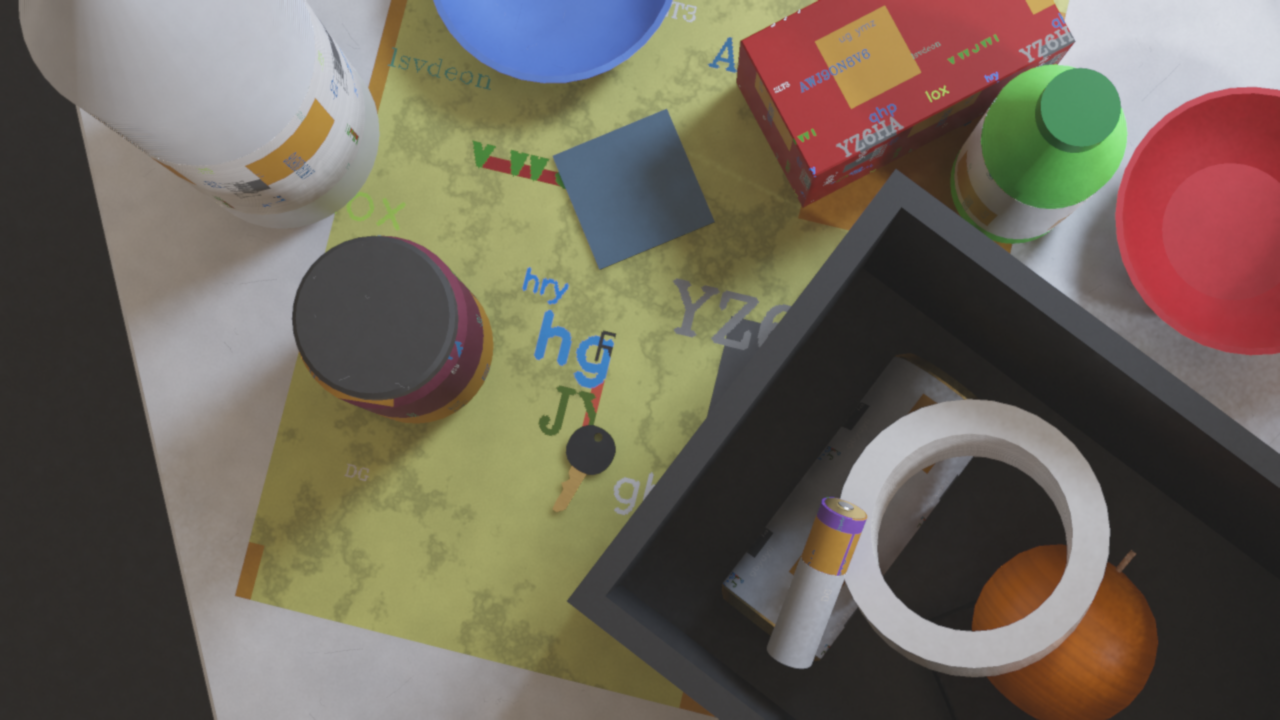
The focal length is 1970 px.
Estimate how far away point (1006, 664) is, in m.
0.742
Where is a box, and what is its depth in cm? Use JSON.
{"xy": [885, 78], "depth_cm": 82.6}
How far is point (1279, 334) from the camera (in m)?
0.866
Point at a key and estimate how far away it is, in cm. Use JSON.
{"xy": [585, 460], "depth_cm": 89.0}
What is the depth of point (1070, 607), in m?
0.739
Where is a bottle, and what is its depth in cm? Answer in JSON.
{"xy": [1039, 152], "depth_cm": 76.3}
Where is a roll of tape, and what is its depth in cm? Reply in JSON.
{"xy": [1014, 447], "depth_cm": 76.4}
